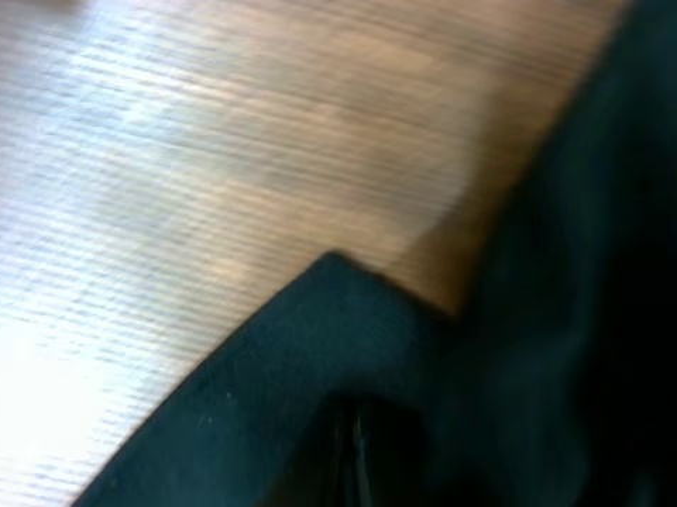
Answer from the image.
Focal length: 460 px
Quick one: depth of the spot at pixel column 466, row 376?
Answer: 0.096 meters
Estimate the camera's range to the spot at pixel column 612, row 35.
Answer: 0.082 meters
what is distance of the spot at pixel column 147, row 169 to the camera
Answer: 0.085 meters
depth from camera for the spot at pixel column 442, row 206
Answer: 0.089 meters
